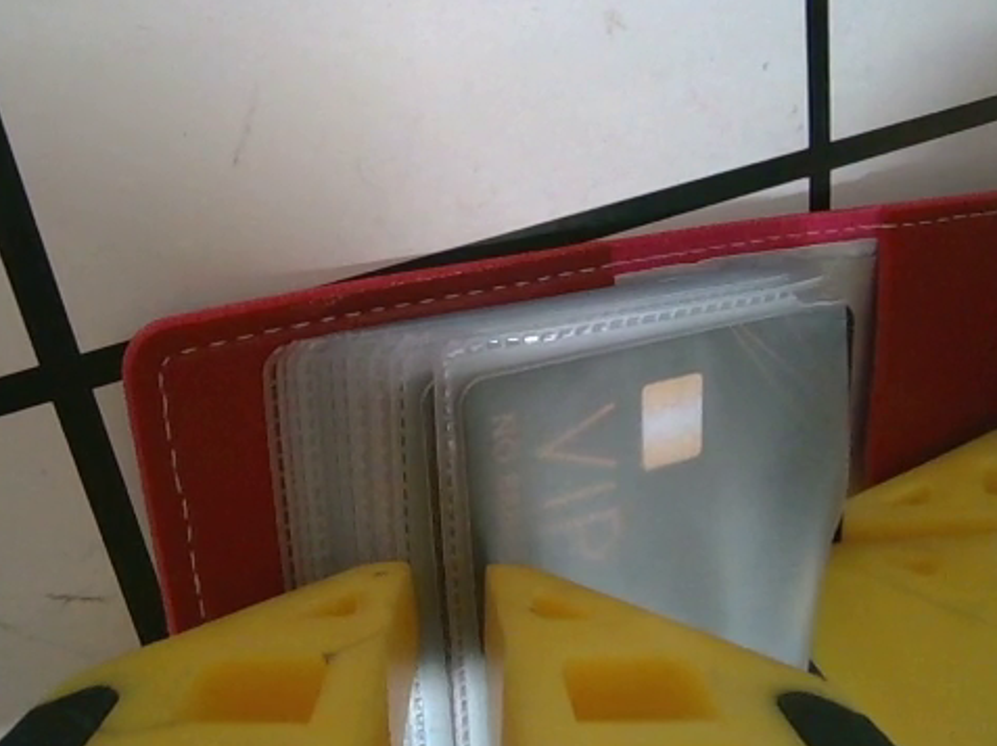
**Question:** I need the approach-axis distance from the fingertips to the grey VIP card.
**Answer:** 1.1 cm

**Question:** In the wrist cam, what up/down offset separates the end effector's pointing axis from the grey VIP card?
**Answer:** up by 0.9 cm

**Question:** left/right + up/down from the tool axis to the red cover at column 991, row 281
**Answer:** right by 8.3 cm / up by 2.0 cm

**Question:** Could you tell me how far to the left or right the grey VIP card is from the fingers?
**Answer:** right by 2.6 cm

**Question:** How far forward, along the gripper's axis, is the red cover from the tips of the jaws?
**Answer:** 4.4 cm

